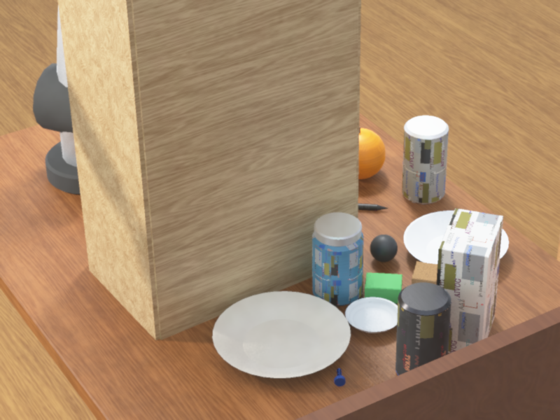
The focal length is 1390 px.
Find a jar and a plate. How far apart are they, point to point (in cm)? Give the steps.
Jar: pixel (337, 258), depth ≈ 186.0 cm
Plate: pixel (281, 334), depth ≈ 185.5 cm
Gap across the image ≈ 12.6 cm
Depth gap = 186.0 − 185.5 = 0.5 cm
Distance = √(gap across the image² + depth gap²) = √(12.6² + 0.5²) = 12.6 cm
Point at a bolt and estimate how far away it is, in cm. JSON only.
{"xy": [339, 379], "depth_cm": 176.5}
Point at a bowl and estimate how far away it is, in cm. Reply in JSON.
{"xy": [372, 314], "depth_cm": 188.8}
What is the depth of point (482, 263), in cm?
172.8
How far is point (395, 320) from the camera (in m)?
1.868
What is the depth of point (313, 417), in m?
1.308
